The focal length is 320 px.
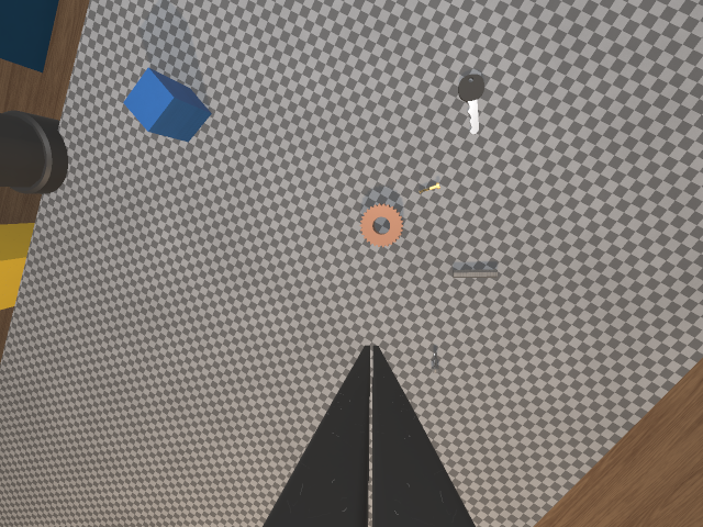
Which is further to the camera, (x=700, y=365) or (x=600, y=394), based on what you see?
(x=700, y=365)

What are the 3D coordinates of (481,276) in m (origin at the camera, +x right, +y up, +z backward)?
(0.120, -0.012, -0.293)

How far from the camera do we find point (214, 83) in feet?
1.04

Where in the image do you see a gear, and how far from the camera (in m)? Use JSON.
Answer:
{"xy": [371, 231], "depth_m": 0.300}

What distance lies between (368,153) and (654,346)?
12.10 inches

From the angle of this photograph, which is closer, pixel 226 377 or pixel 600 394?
pixel 600 394

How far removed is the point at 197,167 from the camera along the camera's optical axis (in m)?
0.34

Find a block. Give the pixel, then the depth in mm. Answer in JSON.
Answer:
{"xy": [166, 107], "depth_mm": 276}

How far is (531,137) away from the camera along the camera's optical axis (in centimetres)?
27.0

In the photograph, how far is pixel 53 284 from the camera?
1.339 feet

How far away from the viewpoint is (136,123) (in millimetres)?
342

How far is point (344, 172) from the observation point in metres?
0.31

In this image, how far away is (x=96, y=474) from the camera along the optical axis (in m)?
0.46

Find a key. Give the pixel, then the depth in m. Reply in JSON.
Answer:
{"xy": [471, 97], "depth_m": 0.271}

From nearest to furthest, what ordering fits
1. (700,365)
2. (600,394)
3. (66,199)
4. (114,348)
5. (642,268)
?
(642,268) → (600,394) → (66,199) → (114,348) → (700,365)

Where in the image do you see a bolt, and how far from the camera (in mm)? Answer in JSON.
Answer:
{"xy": [435, 367], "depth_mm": 319}

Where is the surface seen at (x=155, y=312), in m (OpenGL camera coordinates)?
(-0.236, -0.059, -0.384)

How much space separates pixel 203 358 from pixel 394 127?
33.5cm

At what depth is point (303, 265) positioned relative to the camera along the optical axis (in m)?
0.33

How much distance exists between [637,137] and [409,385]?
0.970ft

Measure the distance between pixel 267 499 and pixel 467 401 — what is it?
0.28 meters
